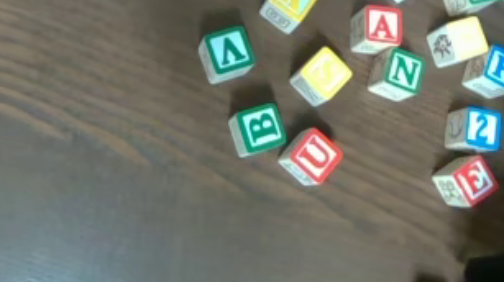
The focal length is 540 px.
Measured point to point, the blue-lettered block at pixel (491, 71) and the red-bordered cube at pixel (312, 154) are 17 cm apart.
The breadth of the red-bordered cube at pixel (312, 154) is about 4 cm.
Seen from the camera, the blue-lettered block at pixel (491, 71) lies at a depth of 42 cm.
